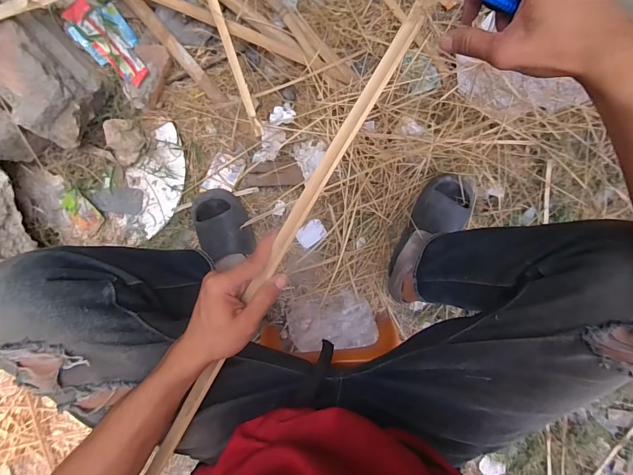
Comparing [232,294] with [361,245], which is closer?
[232,294]

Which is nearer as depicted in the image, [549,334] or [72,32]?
[549,334]

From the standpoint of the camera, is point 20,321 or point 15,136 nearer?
point 20,321

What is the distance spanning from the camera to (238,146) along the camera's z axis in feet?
2.590

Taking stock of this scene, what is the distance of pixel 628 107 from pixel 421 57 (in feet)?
1.915

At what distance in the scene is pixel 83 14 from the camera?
0.713m

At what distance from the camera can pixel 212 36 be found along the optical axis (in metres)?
0.744

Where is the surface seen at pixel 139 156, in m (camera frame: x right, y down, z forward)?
(-0.397, -0.180, 0.768)

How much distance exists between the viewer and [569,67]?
26.5cm

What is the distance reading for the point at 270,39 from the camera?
0.725 meters

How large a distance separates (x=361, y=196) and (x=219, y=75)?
413 mm

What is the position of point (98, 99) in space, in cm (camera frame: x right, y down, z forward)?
(-45.6, -28.9, 71.8)

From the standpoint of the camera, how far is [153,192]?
795 millimetres

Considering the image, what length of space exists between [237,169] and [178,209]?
16.2 centimetres

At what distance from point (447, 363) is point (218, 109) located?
68.2 centimetres

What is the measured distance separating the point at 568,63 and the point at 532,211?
572 mm

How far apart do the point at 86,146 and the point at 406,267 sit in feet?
2.439

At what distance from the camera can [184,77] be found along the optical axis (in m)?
0.765

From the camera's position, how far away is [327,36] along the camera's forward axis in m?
0.753

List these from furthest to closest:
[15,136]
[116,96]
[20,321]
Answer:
[116,96] > [15,136] > [20,321]

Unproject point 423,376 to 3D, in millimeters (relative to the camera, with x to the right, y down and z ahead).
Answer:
(141, 184, 453)

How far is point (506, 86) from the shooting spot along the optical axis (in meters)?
0.717

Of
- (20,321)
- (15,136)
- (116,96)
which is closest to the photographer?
(20,321)
